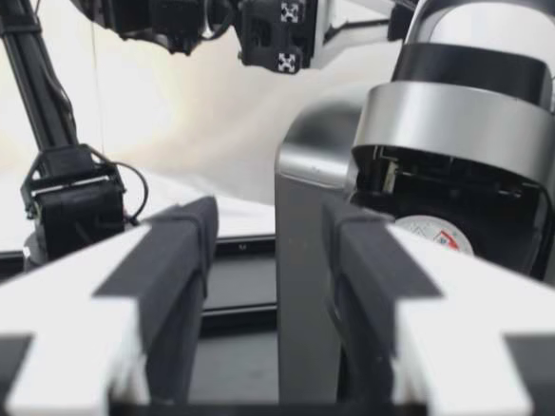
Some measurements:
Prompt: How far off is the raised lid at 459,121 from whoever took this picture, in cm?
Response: 26.9 centimetres.

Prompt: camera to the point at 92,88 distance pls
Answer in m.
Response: 0.952 metres.

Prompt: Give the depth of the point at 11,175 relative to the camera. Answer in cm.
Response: 93.1 centimetres.

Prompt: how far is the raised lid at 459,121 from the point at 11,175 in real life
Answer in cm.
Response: 82.5 centimetres.

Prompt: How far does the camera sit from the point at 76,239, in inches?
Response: 24.1 inches.

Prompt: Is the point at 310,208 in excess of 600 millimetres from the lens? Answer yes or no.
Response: No.

